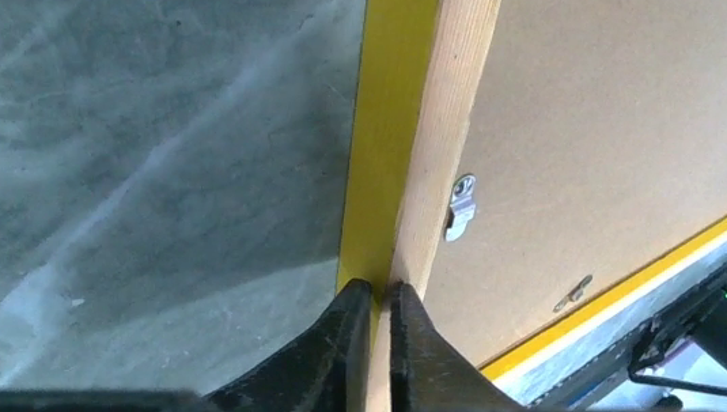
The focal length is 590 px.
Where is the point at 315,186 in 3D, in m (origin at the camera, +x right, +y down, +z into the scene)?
(-0.011, -0.004, 0.136)

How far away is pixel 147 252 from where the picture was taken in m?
0.120

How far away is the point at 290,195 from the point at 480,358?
0.517 ft

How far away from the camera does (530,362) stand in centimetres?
28.2

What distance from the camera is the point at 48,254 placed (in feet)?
0.352

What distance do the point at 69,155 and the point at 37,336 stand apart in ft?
0.137

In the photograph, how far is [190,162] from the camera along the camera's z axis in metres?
0.113

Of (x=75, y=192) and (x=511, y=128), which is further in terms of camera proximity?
(x=511, y=128)

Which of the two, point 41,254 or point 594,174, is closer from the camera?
point 41,254

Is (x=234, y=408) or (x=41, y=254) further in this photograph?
(x=41, y=254)

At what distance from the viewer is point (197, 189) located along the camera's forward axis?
11.7 cm

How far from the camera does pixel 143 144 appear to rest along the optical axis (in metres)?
0.105

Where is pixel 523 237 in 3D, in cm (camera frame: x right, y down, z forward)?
(5.8, 1.1, 20.7)

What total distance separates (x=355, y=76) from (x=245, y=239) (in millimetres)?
44

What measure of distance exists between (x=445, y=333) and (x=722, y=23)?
0.481ft

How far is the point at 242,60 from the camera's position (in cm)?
10.5

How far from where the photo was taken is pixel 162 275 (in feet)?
0.414
